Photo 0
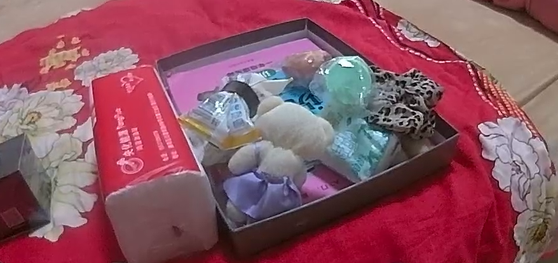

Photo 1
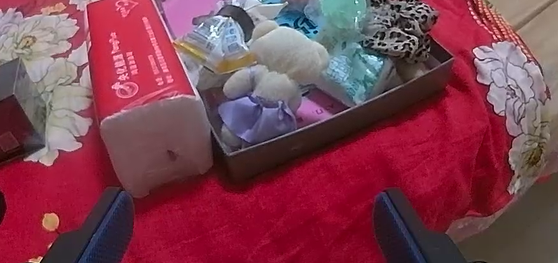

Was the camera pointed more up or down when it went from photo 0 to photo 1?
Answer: down
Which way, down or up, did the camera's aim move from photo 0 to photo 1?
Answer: down
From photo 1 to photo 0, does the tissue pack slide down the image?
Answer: yes
